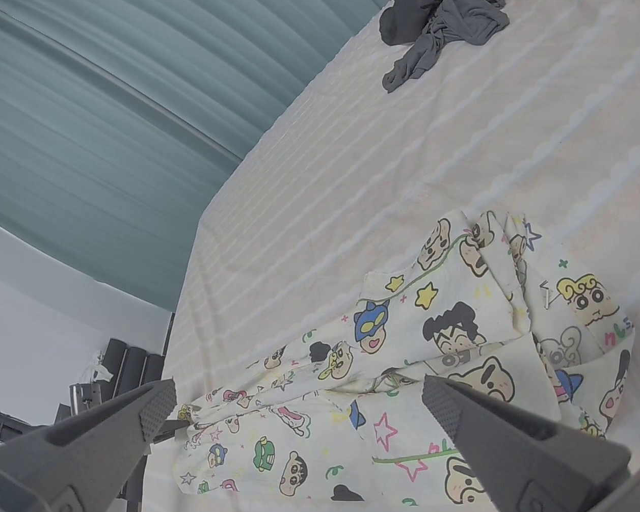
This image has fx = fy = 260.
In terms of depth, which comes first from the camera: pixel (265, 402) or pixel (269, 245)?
pixel (265, 402)
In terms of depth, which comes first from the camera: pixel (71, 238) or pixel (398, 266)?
pixel (398, 266)
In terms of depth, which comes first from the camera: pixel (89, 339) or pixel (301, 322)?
pixel (301, 322)
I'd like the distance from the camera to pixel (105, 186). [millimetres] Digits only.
1371
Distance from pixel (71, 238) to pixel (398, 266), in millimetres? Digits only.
2341
